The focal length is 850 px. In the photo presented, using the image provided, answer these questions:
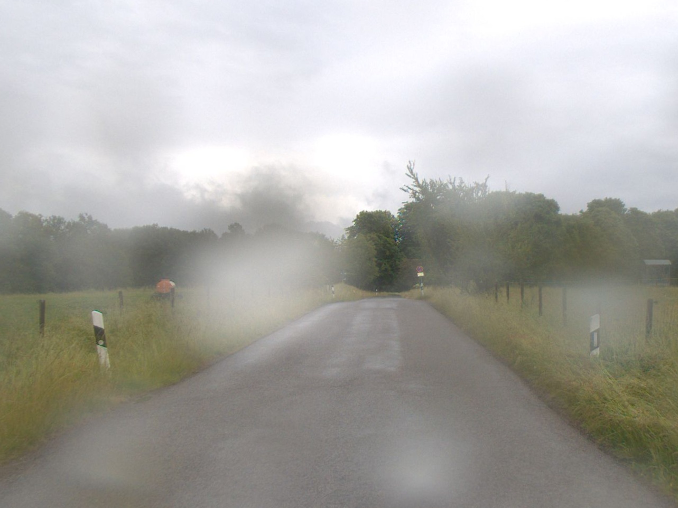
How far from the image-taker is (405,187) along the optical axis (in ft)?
193

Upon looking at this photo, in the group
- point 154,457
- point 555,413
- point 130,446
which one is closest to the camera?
point 154,457

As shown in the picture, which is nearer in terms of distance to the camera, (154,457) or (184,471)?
(184,471)

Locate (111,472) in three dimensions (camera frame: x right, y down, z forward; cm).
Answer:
(-181, 167, 700)

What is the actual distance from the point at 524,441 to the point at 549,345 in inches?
209

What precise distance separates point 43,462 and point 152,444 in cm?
94

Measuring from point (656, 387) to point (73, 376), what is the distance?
6.29 meters

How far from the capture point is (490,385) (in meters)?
11.5

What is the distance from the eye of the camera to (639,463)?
7119mm

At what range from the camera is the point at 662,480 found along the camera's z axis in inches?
262

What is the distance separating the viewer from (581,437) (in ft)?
26.3

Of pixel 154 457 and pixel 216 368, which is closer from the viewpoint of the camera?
pixel 154 457

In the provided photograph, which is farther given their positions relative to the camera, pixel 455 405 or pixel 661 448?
pixel 455 405

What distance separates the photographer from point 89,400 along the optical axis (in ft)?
32.6

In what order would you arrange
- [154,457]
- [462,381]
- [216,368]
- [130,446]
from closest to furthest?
[154,457] → [130,446] → [462,381] → [216,368]

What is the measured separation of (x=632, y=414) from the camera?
758cm

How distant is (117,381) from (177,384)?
4.67ft

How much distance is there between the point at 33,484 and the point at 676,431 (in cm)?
518

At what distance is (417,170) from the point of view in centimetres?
5632

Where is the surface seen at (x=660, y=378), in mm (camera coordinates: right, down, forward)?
(3278, 1213, 8453)

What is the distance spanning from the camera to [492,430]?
8328 mm

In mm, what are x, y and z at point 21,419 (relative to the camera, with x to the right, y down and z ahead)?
(-2961, 1485, 8288)

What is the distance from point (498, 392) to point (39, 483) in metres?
6.00
